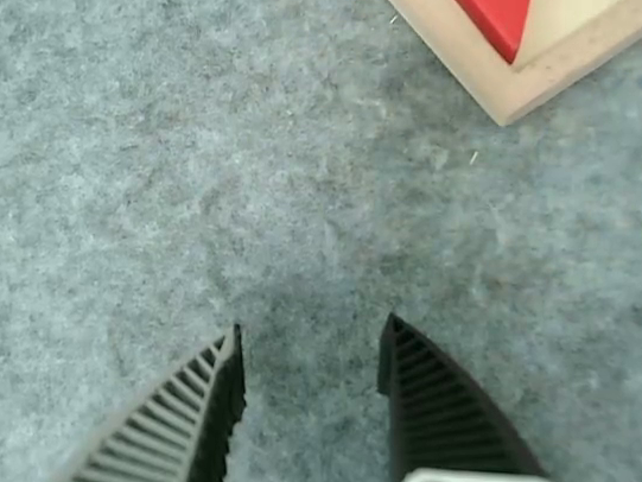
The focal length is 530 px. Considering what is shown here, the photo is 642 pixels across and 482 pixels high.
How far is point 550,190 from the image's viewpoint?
134 millimetres

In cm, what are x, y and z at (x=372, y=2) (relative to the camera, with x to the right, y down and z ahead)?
(1.4, -6.7, 15.5)

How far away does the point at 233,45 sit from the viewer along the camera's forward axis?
15.9 cm

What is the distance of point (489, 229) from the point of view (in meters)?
0.134

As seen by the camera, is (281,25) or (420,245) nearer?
(420,245)

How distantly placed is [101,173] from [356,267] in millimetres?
79

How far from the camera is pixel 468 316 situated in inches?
5.08

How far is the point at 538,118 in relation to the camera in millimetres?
140

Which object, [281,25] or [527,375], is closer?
[527,375]

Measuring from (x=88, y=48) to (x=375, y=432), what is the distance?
0.461ft

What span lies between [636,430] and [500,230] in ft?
0.171

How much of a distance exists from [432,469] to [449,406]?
0.015m

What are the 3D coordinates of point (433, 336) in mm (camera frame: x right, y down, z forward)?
(27, 23, 129)

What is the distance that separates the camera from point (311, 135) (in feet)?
0.484

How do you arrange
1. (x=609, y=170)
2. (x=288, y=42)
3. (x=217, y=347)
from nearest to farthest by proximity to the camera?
1. (x=217, y=347)
2. (x=609, y=170)
3. (x=288, y=42)

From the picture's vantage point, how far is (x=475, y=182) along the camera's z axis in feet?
0.451

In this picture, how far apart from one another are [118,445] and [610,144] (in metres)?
0.128

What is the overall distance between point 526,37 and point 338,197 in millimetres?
61

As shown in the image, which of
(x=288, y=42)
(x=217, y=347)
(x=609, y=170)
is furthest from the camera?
(x=288, y=42)

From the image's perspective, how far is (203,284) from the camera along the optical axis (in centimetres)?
14.0

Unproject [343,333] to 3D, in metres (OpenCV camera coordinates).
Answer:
(0.006, 0.023, 0.132)

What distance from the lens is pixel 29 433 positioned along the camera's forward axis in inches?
5.38

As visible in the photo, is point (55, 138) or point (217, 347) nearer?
point (217, 347)
